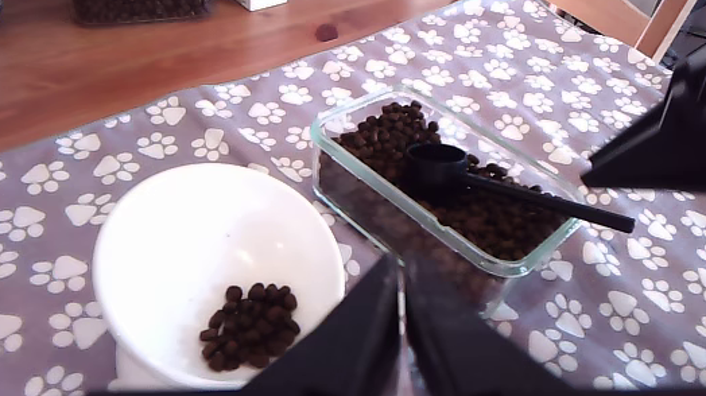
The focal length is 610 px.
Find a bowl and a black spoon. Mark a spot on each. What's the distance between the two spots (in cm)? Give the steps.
Bowl: at (198, 231), depth ≈ 35.3 cm
Black spoon: at (434, 165), depth ≈ 43.7 cm
Difference in the image plane ≈ 14.8 cm
Depth difference = 43.7 − 35.3 = 8.4 cm
Total distance = √(difference in the image plane² + depth difference²) = √(14.8² + 8.4²) = 17.0 cm
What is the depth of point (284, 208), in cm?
36.9
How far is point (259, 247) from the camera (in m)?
0.367
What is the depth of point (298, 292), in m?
0.352
